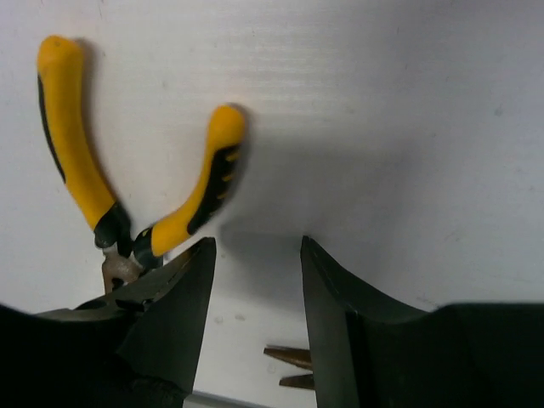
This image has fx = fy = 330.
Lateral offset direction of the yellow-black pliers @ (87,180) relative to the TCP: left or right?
Left

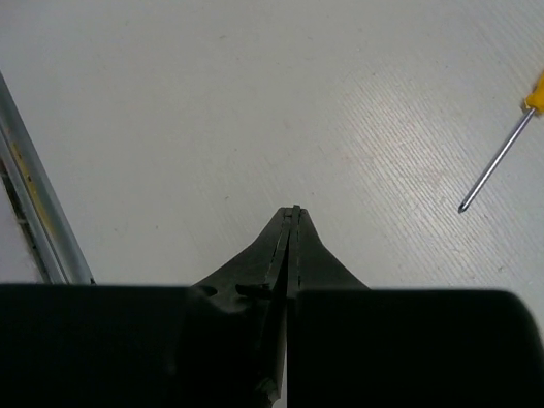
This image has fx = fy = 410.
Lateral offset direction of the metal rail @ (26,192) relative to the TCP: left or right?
Left

